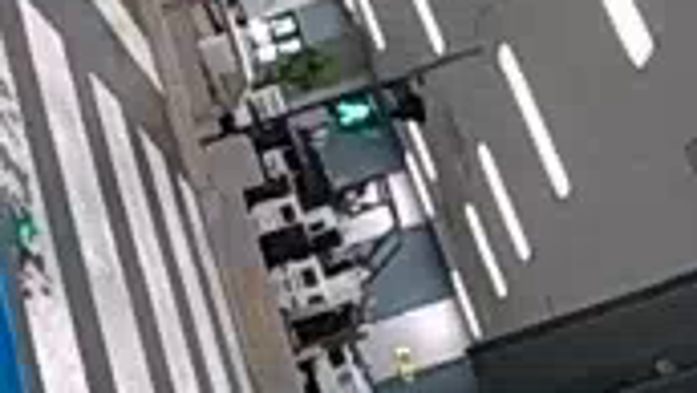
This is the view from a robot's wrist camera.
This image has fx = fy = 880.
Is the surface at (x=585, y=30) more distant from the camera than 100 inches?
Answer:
Yes
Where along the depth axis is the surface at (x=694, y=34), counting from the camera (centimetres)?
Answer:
About 420.6 centimetres
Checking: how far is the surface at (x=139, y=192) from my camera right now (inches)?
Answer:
About 195.8 inches
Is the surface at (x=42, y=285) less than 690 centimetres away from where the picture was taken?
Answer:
Yes
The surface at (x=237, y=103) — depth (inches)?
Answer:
About 314.5 inches
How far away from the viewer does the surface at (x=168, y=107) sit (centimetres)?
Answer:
About 720.8 centimetres
